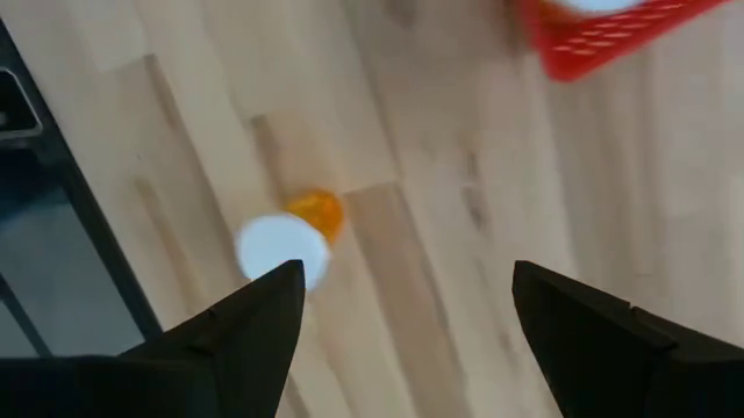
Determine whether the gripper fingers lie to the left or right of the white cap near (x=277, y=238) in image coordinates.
right
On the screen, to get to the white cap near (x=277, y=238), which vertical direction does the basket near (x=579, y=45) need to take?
down
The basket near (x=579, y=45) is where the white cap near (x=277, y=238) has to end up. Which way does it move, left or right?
right
